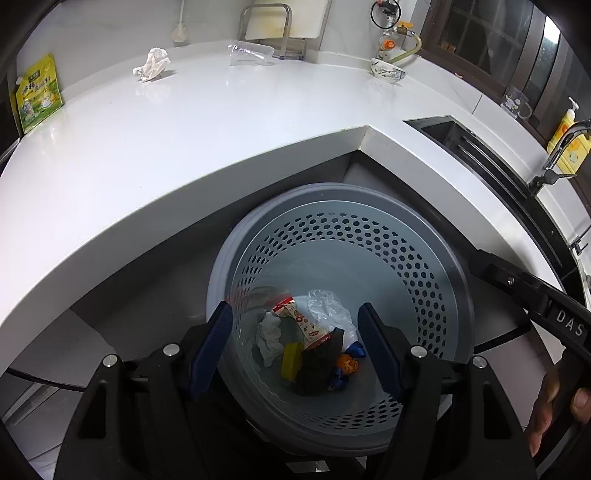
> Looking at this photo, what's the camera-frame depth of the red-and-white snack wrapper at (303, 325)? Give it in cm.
Its depth is about 36.0 cm.
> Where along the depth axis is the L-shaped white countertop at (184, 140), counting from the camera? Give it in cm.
14.7 cm or so.
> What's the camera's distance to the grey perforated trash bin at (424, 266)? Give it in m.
It's roughly 0.254 m from the lens.
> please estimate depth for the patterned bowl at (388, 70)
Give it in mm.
Estimated at 458 mm.
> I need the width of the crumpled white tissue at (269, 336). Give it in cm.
Somewhere near 4.2 cm.
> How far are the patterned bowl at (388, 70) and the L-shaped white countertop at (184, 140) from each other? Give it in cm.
roughly 63.3 cm
